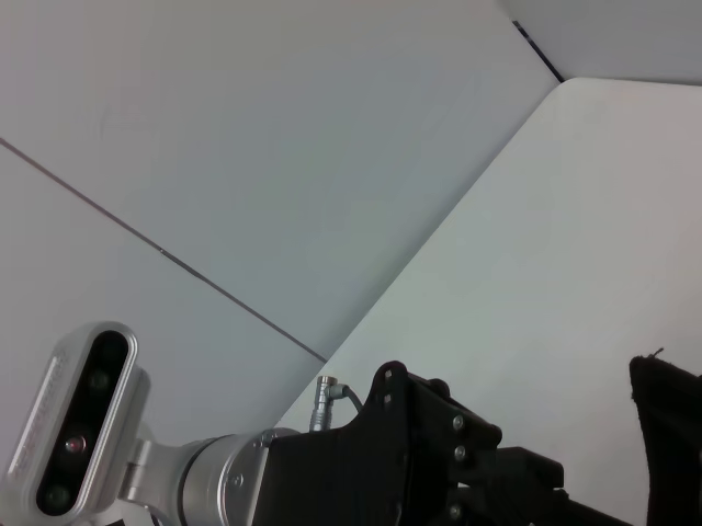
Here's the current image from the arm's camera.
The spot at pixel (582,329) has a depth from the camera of 49cm.
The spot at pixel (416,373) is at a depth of 60cm.
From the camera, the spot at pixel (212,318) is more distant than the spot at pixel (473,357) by 13cm.
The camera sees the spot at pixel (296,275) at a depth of 71cm.
